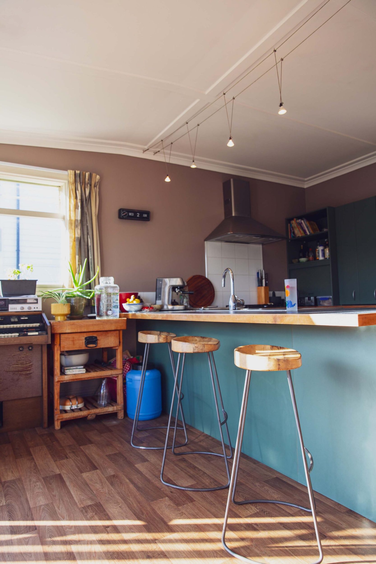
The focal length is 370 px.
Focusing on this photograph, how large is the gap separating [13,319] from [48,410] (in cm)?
87

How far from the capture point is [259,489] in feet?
5.96

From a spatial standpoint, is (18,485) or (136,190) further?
(136,190)

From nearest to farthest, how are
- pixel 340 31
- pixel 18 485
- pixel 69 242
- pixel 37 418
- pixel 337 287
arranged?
1. pixel 18 485
2. pixel 340 31
3. pixel 37 418
4. pixel 69 242
5. pixel 337 287

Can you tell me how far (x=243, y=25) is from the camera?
227 cm

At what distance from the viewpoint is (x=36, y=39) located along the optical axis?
2.35m

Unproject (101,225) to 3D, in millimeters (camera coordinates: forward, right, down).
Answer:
(3857, -905, -586)

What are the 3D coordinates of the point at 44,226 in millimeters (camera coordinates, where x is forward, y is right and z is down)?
(3703, -1435, -554)

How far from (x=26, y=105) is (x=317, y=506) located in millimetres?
3453

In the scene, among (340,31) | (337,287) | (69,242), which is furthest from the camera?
(337,287)

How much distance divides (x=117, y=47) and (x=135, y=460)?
2.63 metres

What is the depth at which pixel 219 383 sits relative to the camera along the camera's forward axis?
2469 mm

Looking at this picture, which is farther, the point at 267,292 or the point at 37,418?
the point at 267,292

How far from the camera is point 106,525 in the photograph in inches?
61.7

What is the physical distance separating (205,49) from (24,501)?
285 cm

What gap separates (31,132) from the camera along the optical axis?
353 cm

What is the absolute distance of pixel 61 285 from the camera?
3660 mm

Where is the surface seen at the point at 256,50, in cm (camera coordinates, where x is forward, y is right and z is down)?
(249, 46, -156)

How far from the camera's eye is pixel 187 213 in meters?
4.41

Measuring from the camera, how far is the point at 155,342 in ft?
8.07

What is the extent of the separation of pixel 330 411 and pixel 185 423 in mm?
1454

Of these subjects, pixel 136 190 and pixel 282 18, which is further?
pixel 136 190

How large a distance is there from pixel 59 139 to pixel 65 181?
40cm
